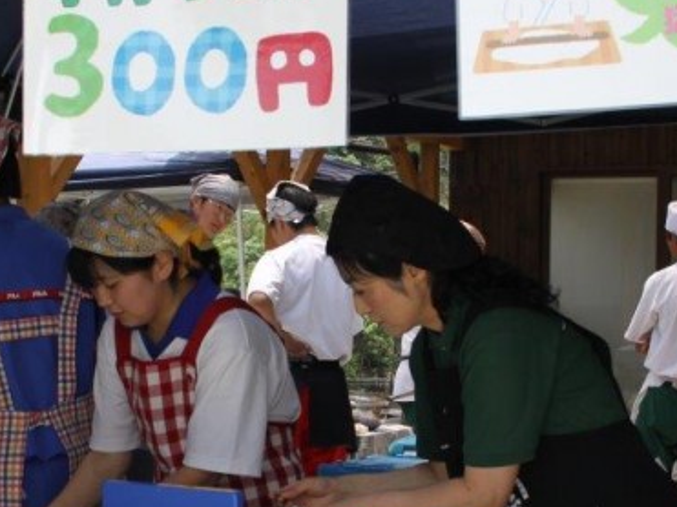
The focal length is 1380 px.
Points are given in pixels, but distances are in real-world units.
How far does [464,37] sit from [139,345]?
1.24m

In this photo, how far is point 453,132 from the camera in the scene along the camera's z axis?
562 centimetres

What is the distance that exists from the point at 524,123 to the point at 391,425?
3530 millimetres

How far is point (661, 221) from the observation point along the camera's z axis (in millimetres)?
9551

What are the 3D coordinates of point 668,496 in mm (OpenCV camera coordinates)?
(632, 466, 2624)

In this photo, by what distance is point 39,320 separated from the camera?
10.9ft

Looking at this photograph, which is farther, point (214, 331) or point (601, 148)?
point (601, 148)

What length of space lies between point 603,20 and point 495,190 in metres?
7.59

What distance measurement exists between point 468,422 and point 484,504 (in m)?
0.15

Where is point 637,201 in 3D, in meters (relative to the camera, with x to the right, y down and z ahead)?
(2.09, -0.36, 9.73)

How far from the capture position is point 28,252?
3340mm

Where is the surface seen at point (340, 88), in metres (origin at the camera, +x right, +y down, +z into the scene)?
(0.00, -0.27, 2.32)

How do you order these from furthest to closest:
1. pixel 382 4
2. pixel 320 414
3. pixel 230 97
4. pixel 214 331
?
pixel 320 414, pixel 382 4, pixel 214 331, pixel 230 97

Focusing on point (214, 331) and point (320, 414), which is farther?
point (320, 414)

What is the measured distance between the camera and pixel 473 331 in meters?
2.51

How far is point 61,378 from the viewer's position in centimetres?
339

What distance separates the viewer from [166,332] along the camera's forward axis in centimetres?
312

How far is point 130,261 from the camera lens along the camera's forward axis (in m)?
2.98

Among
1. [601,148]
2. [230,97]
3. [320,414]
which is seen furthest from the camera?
[601,148]

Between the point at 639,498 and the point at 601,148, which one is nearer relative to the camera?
the point at 639,498

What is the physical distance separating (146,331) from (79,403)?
40 centimetres

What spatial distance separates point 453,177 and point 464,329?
24.1 ft

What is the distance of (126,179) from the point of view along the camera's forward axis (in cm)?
815
